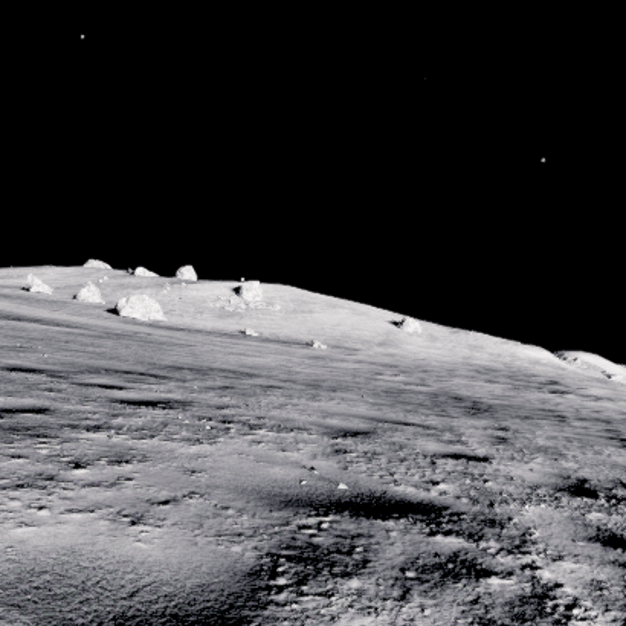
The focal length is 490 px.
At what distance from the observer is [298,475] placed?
10.2 ft

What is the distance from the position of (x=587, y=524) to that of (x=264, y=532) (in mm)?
2181

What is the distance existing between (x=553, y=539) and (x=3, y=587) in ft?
8.45

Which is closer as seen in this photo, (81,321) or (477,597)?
(477,597)

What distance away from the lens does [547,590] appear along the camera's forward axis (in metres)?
1.93

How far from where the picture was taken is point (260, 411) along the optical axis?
18.6ft

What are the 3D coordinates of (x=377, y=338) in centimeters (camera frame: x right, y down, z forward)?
(830, 364, 6311)

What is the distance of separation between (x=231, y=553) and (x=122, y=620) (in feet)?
1.88

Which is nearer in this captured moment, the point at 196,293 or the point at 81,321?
the point at 81,321

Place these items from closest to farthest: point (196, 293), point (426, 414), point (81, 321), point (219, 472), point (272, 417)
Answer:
point (219, 472)
point (272, 417)
point (426, 414)
point (81, 321)
point (196, 293)

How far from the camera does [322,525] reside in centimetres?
226

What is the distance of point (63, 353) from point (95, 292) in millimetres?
47301

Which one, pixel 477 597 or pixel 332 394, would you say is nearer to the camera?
pixel 477 597

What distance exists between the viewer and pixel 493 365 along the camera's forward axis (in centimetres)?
5631

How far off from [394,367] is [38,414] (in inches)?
1078

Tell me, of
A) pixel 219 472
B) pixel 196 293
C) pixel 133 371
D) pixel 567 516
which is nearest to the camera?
pixel 219 472

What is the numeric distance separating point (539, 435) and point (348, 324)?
197ft

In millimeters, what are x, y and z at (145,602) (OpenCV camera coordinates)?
(-502, 873, 1392)

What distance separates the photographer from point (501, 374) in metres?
42.3

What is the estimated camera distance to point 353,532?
7.35ft

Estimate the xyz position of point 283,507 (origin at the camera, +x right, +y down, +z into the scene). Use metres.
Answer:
(-0.15, 1.01, 2.43)

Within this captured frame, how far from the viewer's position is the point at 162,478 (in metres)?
2.58

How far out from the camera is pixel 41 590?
4.49 feet
